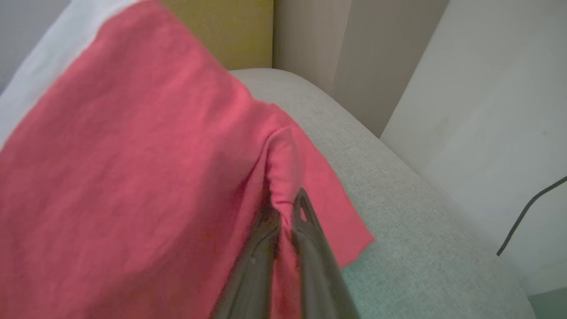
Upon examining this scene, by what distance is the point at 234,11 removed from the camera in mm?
376

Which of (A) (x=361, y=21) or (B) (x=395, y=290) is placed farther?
(A) (x=361, y=21)

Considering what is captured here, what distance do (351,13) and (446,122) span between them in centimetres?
33.6

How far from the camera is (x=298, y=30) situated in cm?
40.8

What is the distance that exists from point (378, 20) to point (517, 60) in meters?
0.251

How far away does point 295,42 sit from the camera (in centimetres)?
42.9

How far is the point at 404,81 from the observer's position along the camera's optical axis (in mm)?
506

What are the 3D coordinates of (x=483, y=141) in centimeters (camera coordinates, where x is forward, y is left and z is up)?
(43.2, -40.7, 7.4)

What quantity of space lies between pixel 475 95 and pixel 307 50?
344 mm

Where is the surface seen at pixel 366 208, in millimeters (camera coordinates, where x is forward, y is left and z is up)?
(206, -78, -29)

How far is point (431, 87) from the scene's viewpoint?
1.591ft

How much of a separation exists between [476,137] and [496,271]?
1.235 ft

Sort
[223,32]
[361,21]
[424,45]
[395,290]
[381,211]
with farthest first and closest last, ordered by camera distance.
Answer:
1. [424,45]
2. [223,32]
3. [361,21]
4. [381,211]
5. [395,290]

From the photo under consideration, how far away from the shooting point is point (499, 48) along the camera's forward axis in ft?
1.189

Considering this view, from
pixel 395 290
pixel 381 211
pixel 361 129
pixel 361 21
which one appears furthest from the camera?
pixel 361 21

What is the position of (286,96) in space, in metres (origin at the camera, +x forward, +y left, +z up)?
(0.326, -0.004, 0.121)

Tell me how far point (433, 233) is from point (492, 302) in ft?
0.213

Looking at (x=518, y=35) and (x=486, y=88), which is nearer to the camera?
(x=518, y=35)

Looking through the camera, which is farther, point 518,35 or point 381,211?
point 518,35

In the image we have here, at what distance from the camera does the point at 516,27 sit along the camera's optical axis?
0.332 meters

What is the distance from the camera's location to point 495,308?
16.0 centimetres

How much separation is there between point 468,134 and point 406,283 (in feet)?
1.478

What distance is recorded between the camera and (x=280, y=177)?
0.321 ft
